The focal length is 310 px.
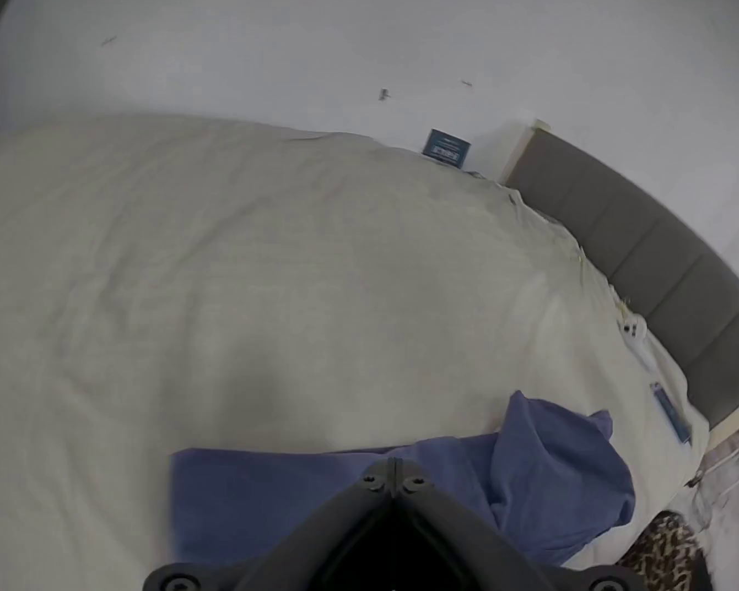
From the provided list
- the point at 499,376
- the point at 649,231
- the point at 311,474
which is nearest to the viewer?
the point at 311,474

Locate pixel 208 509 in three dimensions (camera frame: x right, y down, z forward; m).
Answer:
(-0.105, 0.130, 0.149)

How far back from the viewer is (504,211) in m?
0.830

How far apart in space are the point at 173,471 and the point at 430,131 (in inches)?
47.73

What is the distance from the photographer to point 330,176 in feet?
2.006

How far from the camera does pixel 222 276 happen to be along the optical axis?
1.034 feet

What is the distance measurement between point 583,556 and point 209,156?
84.6 centimetres

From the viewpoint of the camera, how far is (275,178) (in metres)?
0.530

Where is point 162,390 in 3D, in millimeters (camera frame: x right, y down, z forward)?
(-166, 70, 207)

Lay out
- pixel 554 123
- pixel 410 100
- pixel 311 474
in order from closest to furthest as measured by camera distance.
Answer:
pixel 311 474 < pixel 410 100 < pixel 554 123

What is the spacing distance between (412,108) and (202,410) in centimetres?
112.0

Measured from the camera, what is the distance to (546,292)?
0.536 m

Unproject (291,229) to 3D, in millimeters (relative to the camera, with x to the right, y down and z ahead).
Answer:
(-108, -92, 419)

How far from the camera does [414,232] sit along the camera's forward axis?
531 mm

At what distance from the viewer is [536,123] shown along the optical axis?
39.97 inches

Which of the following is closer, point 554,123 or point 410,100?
point 410,100

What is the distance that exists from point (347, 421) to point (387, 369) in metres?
0.072

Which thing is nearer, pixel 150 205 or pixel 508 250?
pixel 150 205

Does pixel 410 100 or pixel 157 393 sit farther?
pixel 410 100

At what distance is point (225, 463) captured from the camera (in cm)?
17.6

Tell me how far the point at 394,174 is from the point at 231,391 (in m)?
0.669

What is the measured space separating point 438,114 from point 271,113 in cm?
58.3

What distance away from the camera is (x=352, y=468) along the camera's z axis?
20.1cm
